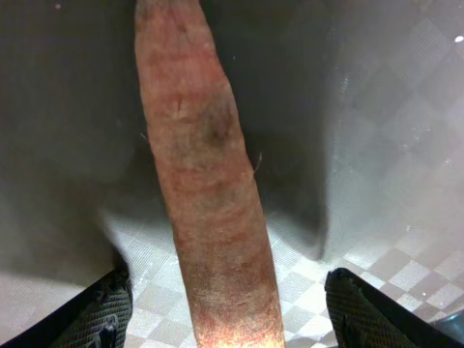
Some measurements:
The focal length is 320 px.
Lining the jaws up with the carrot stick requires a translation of 3 millimetres to the left and 46 millimetres up.
